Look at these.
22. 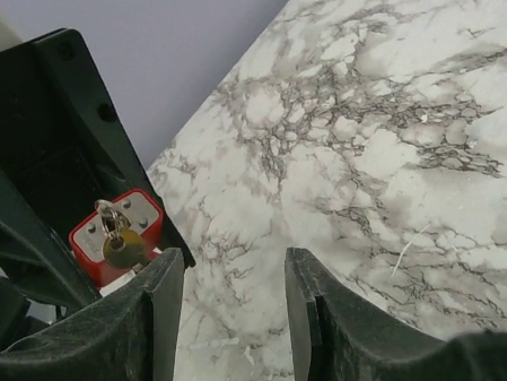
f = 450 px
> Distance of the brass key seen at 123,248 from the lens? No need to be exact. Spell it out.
Sixteen centimetres
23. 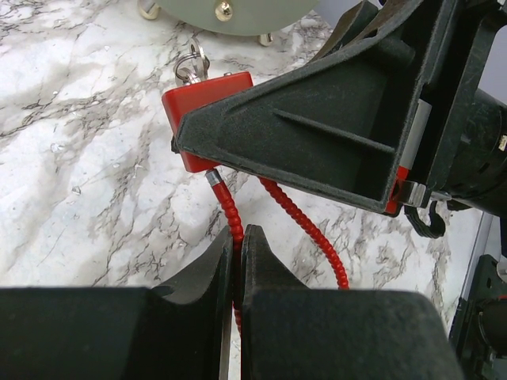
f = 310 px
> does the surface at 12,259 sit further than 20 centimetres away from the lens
Yes
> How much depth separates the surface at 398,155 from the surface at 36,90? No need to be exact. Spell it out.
Eighteen centimetres
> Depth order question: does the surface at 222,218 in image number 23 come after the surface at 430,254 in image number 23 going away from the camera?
No
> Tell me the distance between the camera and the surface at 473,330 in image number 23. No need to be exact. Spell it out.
Thirty-eight centimetres
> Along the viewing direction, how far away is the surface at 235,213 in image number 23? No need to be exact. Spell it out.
Twelve centimetres
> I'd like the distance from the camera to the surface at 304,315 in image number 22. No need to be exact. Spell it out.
Nine centimetres
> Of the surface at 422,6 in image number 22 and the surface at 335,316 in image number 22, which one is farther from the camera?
The surface at 422,6 in image number 22
